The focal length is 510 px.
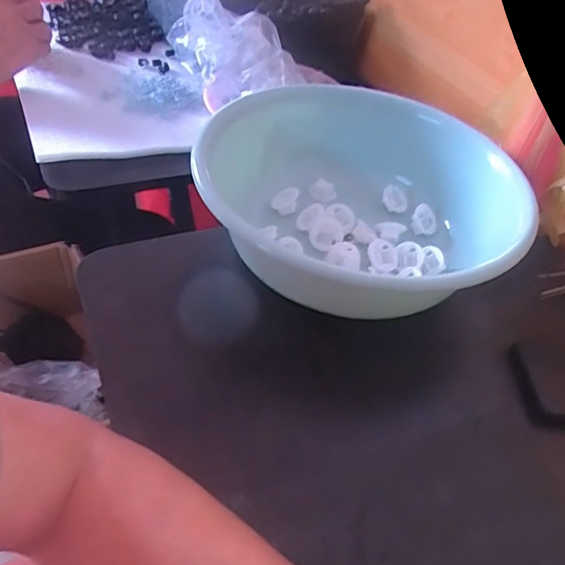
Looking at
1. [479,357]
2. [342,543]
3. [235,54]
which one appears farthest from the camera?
[235,54]

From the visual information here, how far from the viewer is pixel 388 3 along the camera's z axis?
752 mm

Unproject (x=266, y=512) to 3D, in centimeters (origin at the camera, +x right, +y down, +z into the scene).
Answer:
(-1.0, 14.4, 31.9)

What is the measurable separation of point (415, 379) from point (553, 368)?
127mm

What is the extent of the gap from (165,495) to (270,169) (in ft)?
1.237

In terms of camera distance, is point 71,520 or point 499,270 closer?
point 71,520

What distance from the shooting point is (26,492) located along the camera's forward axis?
23.8cm

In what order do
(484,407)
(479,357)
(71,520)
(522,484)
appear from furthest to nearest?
(479,357)
(484,407)
(522,484)
(71,520)

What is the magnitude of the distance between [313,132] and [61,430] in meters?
0.413

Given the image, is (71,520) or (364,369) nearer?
(71,520)

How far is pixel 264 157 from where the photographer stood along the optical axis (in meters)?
0.548

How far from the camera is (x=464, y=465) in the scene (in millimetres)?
355

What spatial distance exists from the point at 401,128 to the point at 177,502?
17.56 inches

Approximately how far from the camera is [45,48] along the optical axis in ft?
2.206

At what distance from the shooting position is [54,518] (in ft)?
0.850

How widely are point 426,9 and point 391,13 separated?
0.269ft

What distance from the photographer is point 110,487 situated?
25.9cm

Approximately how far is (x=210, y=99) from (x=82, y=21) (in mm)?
375

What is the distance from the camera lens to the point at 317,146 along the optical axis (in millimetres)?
575

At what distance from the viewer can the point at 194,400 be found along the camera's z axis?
1.273ft

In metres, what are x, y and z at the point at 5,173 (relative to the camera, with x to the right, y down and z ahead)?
(-0.433, -0.170, 0.798)

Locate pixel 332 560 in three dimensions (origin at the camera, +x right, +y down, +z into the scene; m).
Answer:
(0.030, 0.167, 0.307)

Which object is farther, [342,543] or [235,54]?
[235,54]
